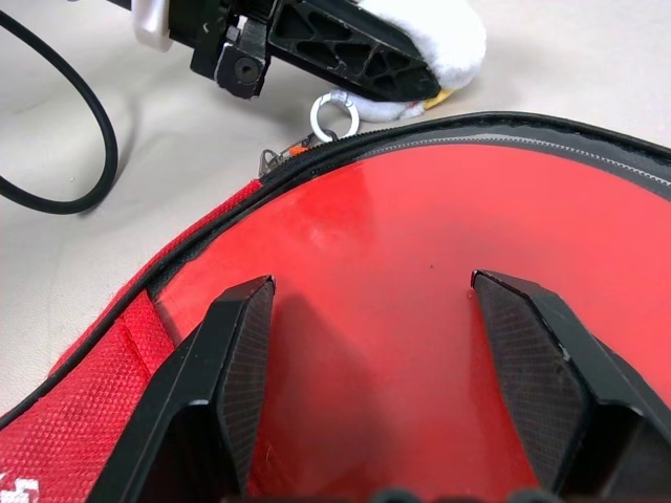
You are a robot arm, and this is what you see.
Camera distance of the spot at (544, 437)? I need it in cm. The depth is 7.0 centimetres.
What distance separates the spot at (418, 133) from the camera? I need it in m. The depth is 0.141 metres.
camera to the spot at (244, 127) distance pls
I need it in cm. About 17.2 centimetres.
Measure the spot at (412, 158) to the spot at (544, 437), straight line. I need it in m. 0.090 metres
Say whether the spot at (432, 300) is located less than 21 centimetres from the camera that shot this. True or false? True
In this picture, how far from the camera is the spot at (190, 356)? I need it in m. About 0.069 metres.
